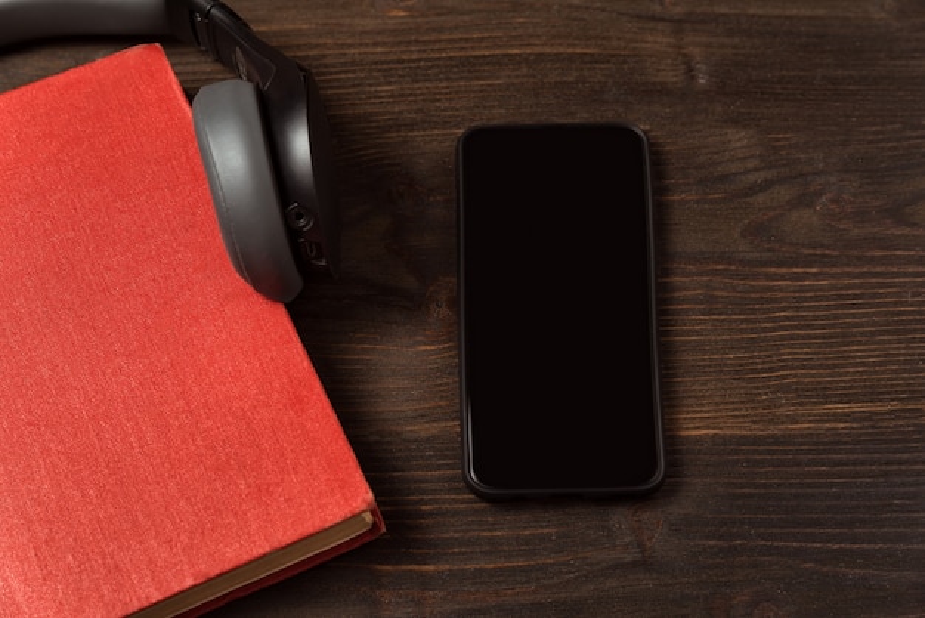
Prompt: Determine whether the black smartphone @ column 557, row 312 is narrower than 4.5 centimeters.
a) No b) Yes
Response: a) No

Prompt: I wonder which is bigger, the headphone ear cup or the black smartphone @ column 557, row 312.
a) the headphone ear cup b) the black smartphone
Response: b) the black smartphone

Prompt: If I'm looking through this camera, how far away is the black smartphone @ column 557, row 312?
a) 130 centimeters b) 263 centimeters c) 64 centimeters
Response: c) 64 centimeters

